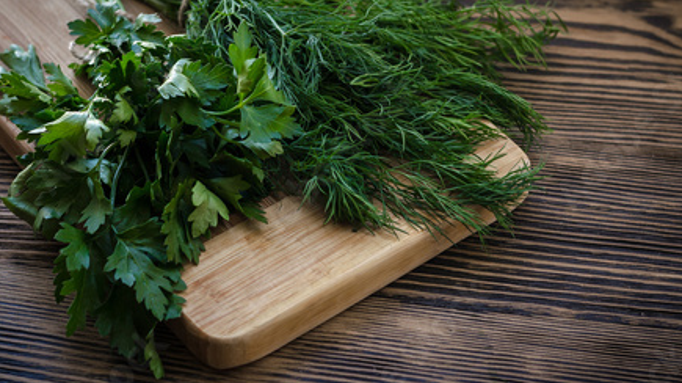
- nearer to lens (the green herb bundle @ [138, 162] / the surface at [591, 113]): The green herb bundle @ [138, 162]
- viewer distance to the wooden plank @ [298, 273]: 0.544 m
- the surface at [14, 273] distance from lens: 0.568 m
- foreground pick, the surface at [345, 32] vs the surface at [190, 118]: The surface at [190, 118]
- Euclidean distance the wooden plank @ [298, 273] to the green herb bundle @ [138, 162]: 0.097 m
